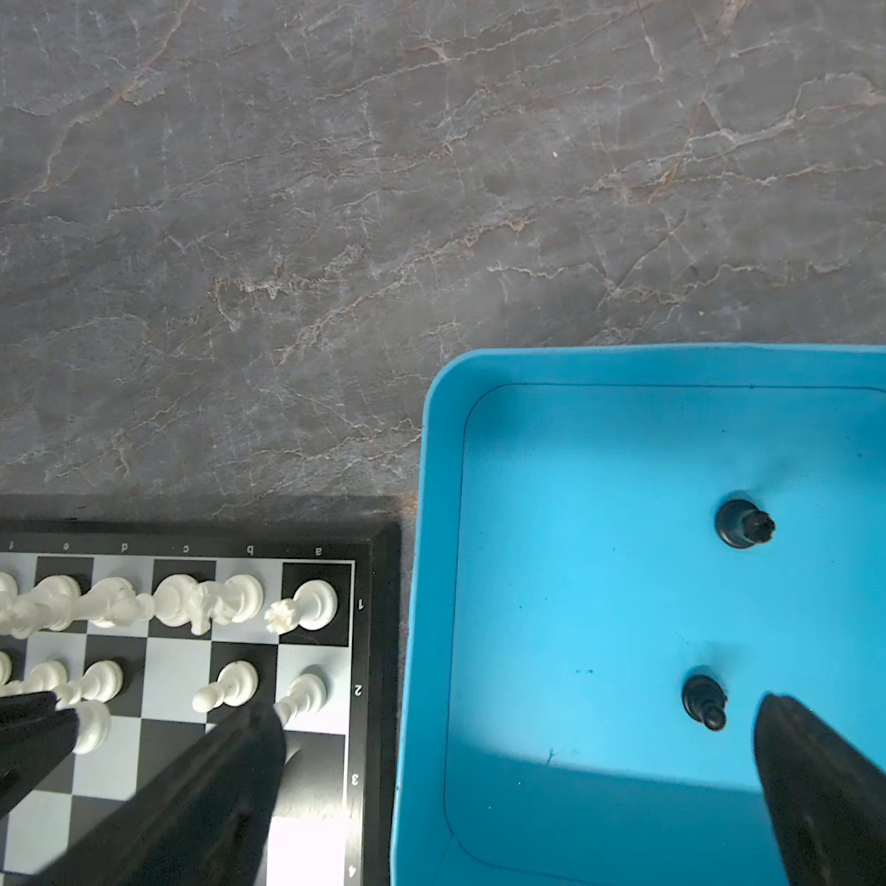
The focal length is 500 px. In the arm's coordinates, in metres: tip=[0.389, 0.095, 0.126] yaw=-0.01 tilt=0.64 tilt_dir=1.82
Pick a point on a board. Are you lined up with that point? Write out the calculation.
Board: pixel (328, 841)
Spot straight below the gripper: (562, 610)
Gap right in the picture ≈ -0.092 m
Gap up in the picture ≈ -0.082 m
Picture right, in the arm's axes = (cos(yaw), sin(yaw)) = (cos(-0.01), sin(-0.01)) = (1.000, -0.010)
Picture up, in the arm's axes = (-sin(yaw), cos(yaw)) = (0.010, 1.000)
Move = gap right · picture right + gap up · picture up = -0.092 · (1.000, -0.010) + (-0.082) · (0.010, 1.000) = (-0.093, -0.081) m
Goal = tip + move = (0.389, 0.095) + (-0.093, -0.081) = (0.296, 0.014) m
Length of the move = √((-0.093)² + (-0.081)²) = 0.123 m
Lined up (within 0.02 m)? 0.123 ≥ 0.02, so no
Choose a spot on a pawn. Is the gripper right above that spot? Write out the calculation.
Pawn: pixel (234, 687)
Spot straight below the gripper: (562, 610)
Gap right in the picture ≈ -0.129 m
Gap up in the picture ≈ -0.026 m
Picture right, in the arm's axes = (cos(yaw), sin(yaw)) = (cos(-0.01), sin(-0.01)) = (1.000, -0.010)
Picture up, in the arm's axes = (-sin(yaw), cos(yaw)) = (0.010, 1.000)
Move = gap right · picture right + gap up · picture up = -0.129 · (1.000, -0.010) + (-0.026) · (0.010, 1.000) = (-0.129, -0.025) m
Goal = tip + move = (0.389, 0.095) + (-0.129, -0.025) = (0.260, 0.070) m
Length of the move = √((-0.129)² + (-0.025)²) = 0.131 m
Lined up (within 0.02 m)? 0.131 ≥ 0.02, so no
